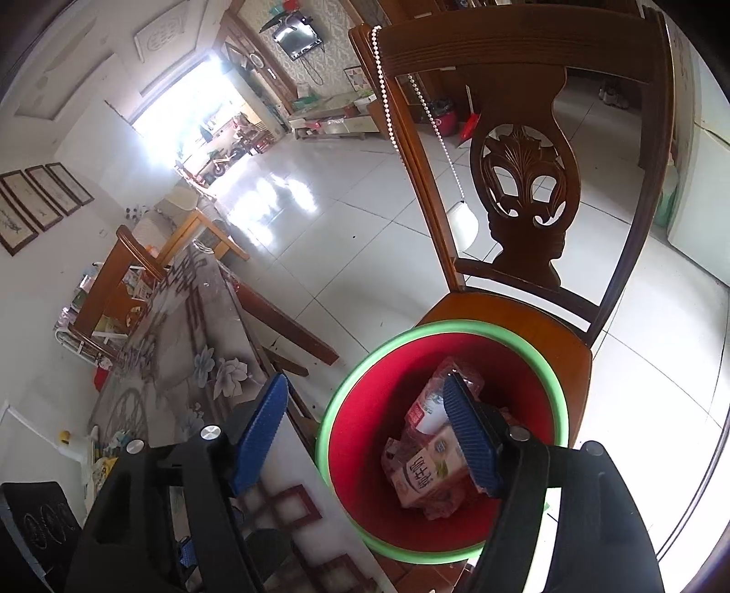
### What is the depth value of the spot at pixel <505, 142>, in m?
0.29m

### What is the depth value of the spot at pixel <294, 220>, in m?
2.04m

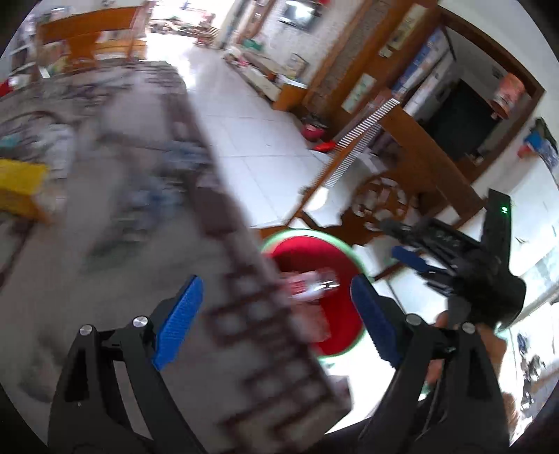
### What is the depth value of the spot at pixel <408, 325>, in m?
0.06m

### What is the depth value of the spot at pixel <278, 158>, in m?
1.74m

